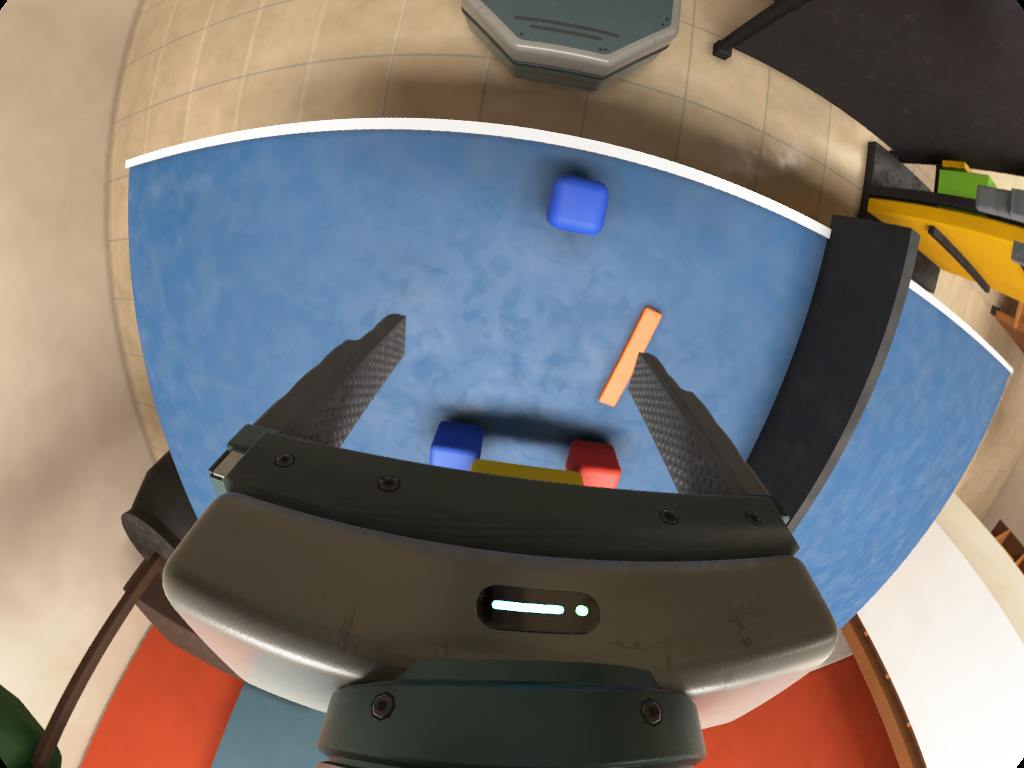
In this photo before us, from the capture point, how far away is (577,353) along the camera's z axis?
1.341ft

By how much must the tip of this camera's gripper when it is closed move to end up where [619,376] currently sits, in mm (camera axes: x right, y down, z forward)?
(114, 9, 203)

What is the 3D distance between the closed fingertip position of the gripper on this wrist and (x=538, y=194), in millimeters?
213

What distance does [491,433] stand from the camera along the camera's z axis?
17.95 inches

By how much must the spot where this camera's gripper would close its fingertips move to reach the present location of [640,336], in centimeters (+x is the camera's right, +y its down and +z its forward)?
(13.2, -3.3, 18.2)

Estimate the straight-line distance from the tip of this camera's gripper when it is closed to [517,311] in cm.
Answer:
19.2

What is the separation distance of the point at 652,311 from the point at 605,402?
115 millimetres

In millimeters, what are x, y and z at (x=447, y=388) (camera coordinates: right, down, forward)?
(-74, 5, 432)

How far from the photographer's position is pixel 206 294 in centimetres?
38.3

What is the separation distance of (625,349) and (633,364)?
0.020 metres

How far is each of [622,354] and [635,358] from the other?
1.5 centimetres

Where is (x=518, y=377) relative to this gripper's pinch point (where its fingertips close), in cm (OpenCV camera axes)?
(0.2, 1.0, 21.6)

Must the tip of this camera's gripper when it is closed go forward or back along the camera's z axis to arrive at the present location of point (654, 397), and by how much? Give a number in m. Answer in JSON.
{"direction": "back", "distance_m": 0.033}

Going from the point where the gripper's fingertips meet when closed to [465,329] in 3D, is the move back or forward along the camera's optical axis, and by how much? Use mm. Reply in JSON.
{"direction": "forward", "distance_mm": 193}

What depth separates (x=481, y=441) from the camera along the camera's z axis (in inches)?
16.73

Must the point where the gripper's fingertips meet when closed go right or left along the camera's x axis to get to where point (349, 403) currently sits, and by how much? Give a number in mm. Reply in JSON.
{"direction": "left", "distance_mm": 66}

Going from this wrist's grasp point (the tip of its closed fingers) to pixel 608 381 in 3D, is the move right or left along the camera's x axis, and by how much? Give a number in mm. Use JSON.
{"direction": "right", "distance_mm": 102}

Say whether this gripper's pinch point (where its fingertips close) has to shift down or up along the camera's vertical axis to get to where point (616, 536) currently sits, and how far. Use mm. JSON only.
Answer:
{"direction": "down", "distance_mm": 46}

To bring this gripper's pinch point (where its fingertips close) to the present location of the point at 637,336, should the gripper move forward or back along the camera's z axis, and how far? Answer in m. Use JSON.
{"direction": "forward", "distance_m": 0.182}

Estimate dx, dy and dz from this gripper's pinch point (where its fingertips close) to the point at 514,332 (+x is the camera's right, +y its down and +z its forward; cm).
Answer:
(-0.2, -3.7, 19.3)
